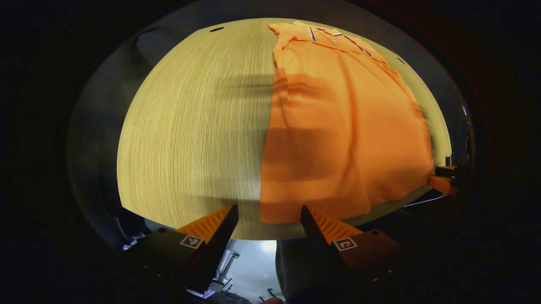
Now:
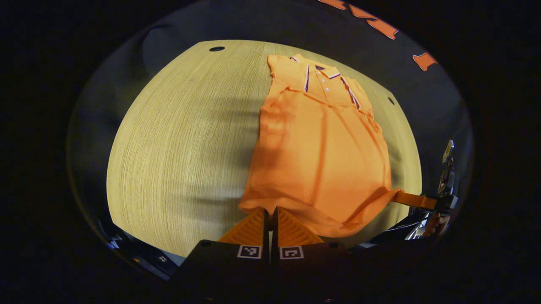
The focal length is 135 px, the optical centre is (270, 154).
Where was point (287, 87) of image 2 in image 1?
[294, 37]
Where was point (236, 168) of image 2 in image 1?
[257, 100]
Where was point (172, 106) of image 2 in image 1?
[183, 72]
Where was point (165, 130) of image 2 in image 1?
[177, 90]
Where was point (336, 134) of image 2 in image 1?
[357, 71]
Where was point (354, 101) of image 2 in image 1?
[364, 51]
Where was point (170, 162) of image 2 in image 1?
[183, 113]
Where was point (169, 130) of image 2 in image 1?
[182, 88]
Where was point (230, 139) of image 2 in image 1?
[247, 78]
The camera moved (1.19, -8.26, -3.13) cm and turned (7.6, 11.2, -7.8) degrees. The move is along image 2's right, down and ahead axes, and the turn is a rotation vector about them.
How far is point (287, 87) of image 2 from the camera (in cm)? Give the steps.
Match in image 1: (294, 37)
Lens distortion: too large to triangulate
Depth by eye ≈ 26.4 cm
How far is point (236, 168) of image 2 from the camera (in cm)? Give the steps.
Match in image 1: (257, 100)
Lens distortion: too large to triangulate
Depth by eye ≈ 19.4 cm
